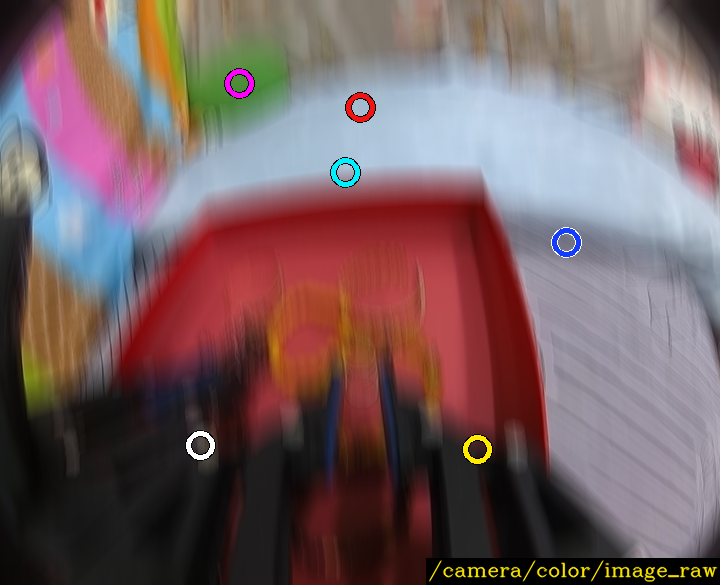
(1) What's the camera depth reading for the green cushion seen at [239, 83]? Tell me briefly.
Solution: Approximately 578 millimetres.
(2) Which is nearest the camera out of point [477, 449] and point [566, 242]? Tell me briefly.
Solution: Closer: point [477, 449]
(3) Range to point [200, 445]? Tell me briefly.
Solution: Somewhere near 63 millimetres.
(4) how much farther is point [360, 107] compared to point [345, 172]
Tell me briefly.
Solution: It's 168 millimetres farther away.
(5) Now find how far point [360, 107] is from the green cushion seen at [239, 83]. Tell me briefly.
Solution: About 497 millimetres.
